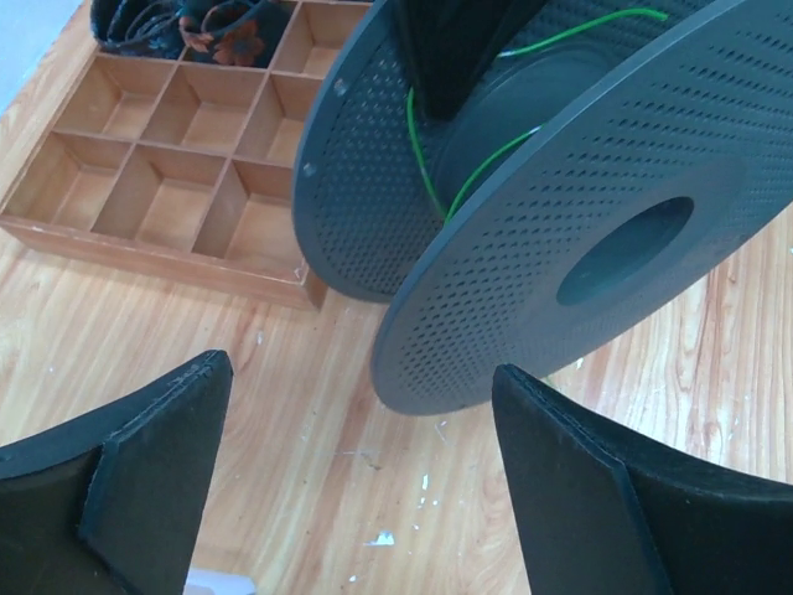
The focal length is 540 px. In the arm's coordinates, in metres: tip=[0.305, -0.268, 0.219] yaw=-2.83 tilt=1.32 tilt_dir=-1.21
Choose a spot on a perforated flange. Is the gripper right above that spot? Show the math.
Perforated flange: at (668, 164)
Going straight down, the gripper lands at: (373, 391)
Gap right in the image: about 0.084 m
Gap up in the image: about 0.046 m
Image right, in the arm's axes = (cos(yaw), sin(yaw)) = (cos(-2.83), sin(-2.83)) = (-0.952, -0.307)
Image up, in the arm's axes = (-sin(yaw), cos(yaw)) = (0.307, -0.952)
Move = gap right * image right + gap up * image up = 0.084 * (-0.952, -0.307) + 0.046 * (0.307, -0.952) = (-0.066, -0.070) m
New position = tip + move = (0.305, -0.268) + (-0.066, -0.070) = (0.239, -0.338) m
Length of the move = sqrt((-0.066)^2 + (-0.070)^2) = 0.096 m
Lined up (within 0.02 m)? 0.096 >= 0.02, so no
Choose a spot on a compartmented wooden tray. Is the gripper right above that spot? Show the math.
Compartmented wooden tray: at (150, 192)
Going straight down, the gripper lands at: (373, 391)
Gap right in the image: about -0.217 m
Gap up in the image: about 0.221 m
Image right, in the arm's axes = (cos(yaw), sin(yaw)) = (cos(-2.83), sin(-2.83)) = (-0.952, -0.307)
Image up, in the arm's axes = (-sin(yaw), cos(yaw)) = (0.307, -0.952)
Move = gap right * image right + gap up * image up = -0.217 * (-0.952, -0.307) + 0.221 * (0.307, -0.952) = (0.274, -0.144) m
New position = tip + move = (0.305, -0.268) + (0.274, -0.144) = (0.579, -0.412) m
Length of the move = sqrt(0.274^2 + (-0.144)^2) = 0.310 m
Lined up (within 0.02 m)? 0.310 >= 0.02, so no
